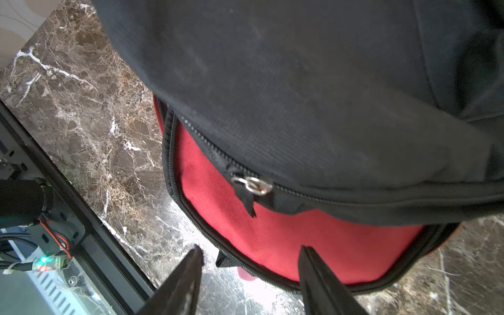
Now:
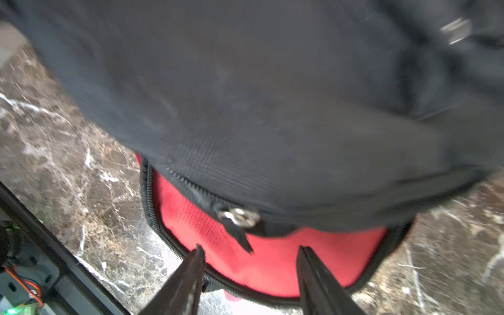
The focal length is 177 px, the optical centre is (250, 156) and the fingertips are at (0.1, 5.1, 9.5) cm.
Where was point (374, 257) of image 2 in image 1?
[405, 255]
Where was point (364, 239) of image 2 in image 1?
[396, 235]
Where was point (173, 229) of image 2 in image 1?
[193, 199]
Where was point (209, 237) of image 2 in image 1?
[228, 212]
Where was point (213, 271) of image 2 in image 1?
[231, 246]
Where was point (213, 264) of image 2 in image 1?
[231, 240]
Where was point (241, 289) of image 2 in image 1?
[258, 269]
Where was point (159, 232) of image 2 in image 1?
[179, 201]
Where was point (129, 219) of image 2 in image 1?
[149, 188]
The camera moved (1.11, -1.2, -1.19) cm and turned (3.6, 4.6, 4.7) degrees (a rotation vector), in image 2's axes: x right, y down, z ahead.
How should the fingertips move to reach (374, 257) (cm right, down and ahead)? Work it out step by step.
Same point in image 1: (405, 255)
Lens distortion: small
With the camera's turn undone = (405, 255) rotated by (-3.6, -4.6, -4.7) degrees = (394, 251)
Disparity in x = 394 - 374 = 20 px
Pixels from centre = 394 - 250 = 144 px
Depth = (focal length * move right - pixels from centre * move ahead) / disparity = (177 * 1.11 - 144 * (-1.19)) / 20 = (196.47 - (-171.36)) / 20 = 367.83 / 20 = 18.4 cm
Right of the camera ~ 12.9 cm
Down from the camera ~ 9.8 cm
Offset = (right, down, depth) - fingertips = (12.9, 9.8, 18.4) - (0.1, 5.1, 9.5) = (12.8, 4.7, 8.9) cm
Is that point where the fingertips would close? no
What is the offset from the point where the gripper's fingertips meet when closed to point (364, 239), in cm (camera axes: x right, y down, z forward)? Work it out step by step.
Same point in image 1: (396, 235)
Lens distortion: small
With the camera's turn undone = (396, 235) rotated by (-3.6, -4.6, -4.7) degrees = (383, 232)
Disparity in x = 383 - 364 = 19 px
Pixels from centre = 383 - 250 = 133 px
Depth = (focal length * move right - pixels from centre * move ahead) / disparity = (177 * 1.11 - 133 * (-1.19)) / 19 = (196.47 - (-158.27)) / 19 = 354.74 / 19 = 18.7 cm
Right of the camera ~ 12.1 cm
Down from the camera ~ 8.1 cm
Offset = (right, down, depth) - fingertips = (12.1, 8.1, 18.7) - (0.1, 5.1, 9.5) = (12.0, 3.0, 9.2) cm
Is that point where the fingertips would close? no
